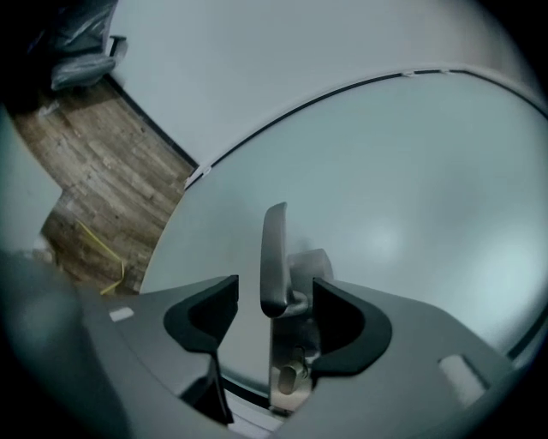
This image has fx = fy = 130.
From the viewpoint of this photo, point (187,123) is 27 in away.
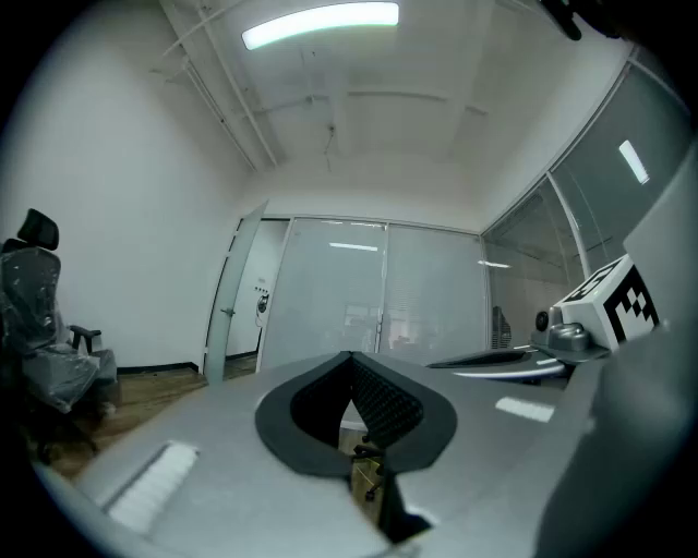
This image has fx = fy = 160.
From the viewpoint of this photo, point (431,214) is 71 in away.
